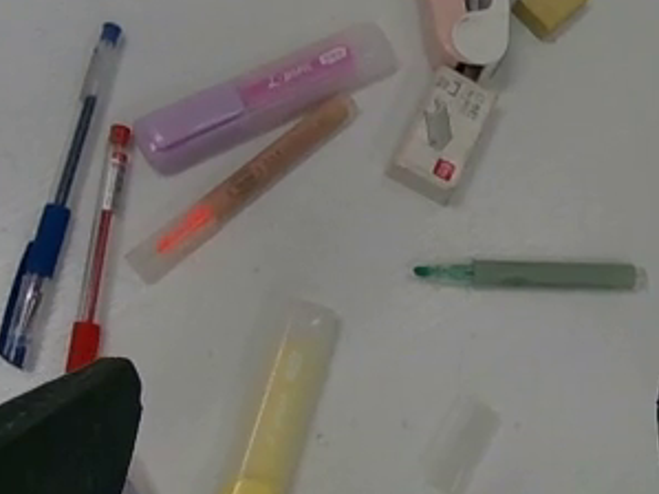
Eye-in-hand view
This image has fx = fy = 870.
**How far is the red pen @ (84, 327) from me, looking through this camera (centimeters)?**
approximately 33.0 centimeters

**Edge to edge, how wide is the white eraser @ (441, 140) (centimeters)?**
approximately 2.8 centimeters

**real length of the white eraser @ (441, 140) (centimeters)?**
approximately 5.5 centimeters

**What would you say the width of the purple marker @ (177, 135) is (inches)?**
approximately 0.9 inches

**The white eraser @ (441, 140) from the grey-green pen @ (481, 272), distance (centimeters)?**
approximately 6.0 centimeters

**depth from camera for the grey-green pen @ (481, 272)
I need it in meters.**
approximately 0.374 meters

